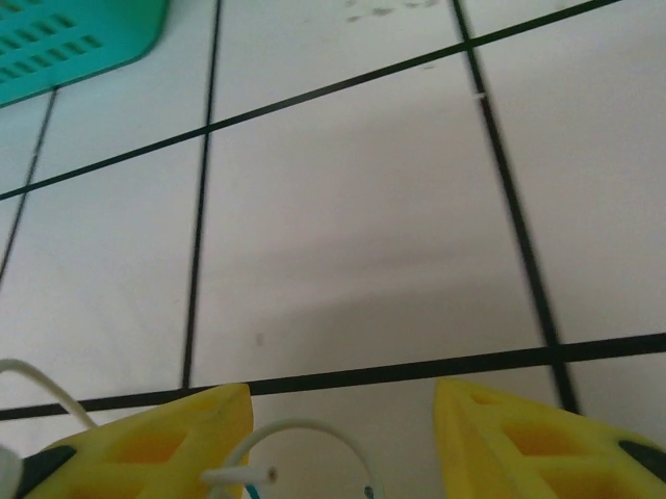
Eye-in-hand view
* **TCP aim correction toward the teal basket at pixel (56,42):** Left: 12.3 centimeters and up: 7.6 centimeters
* **fingertip approach distance the teal basket at pixel (56,42):** 13.1 centimeters
